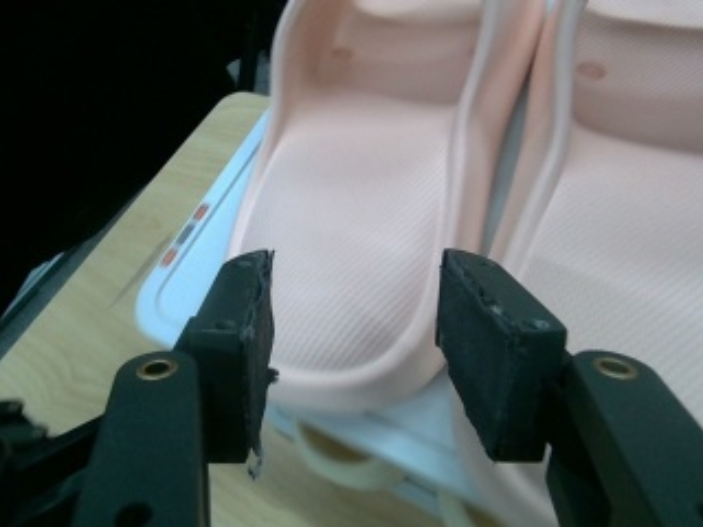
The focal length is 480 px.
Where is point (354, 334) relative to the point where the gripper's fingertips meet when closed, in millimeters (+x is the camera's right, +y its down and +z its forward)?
(0, 15, 35)

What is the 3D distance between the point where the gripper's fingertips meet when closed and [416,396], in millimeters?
62

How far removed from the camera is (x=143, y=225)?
0.473 metres

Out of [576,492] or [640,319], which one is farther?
[640,319]

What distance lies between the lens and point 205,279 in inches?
8.01

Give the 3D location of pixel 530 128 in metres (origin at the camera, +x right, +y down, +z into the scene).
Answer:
(0.066, -0.050, 0.181)

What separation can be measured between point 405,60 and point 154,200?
0.358 metres

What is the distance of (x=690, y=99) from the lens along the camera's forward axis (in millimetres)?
179

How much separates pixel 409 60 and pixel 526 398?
17.9 cm

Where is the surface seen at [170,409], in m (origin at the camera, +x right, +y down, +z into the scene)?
(-0.024, 0.019, 0.061)

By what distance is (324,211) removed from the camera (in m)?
0.177

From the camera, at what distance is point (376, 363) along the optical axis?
0.140m

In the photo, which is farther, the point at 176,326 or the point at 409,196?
the point at 176,326

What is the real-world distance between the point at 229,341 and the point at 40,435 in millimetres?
262

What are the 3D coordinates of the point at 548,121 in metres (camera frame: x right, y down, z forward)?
(0.071, -0.051, 0.178)

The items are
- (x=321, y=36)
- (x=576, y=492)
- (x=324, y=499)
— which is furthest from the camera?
(x=324, y=499)

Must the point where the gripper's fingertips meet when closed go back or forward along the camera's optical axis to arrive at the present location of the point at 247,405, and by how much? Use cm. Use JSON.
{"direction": "back", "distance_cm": 3.7}

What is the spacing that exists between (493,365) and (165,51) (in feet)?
4.570

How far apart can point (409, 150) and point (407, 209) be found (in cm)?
3.0

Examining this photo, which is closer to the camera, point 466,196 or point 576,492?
point 576,492

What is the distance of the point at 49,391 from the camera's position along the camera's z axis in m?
0.389

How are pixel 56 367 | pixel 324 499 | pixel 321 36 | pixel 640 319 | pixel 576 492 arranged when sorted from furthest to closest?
pixel 56 367
pixel 324 499
pixel 321 36
pixel 640 319
pixel 576 492

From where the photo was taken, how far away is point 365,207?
0.174m

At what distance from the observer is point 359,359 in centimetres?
14.4

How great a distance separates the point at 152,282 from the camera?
20.6 cm

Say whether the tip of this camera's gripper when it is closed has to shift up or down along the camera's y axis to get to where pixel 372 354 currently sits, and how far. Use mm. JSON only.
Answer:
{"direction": "down", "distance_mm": 21}

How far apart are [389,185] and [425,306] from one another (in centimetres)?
5.3
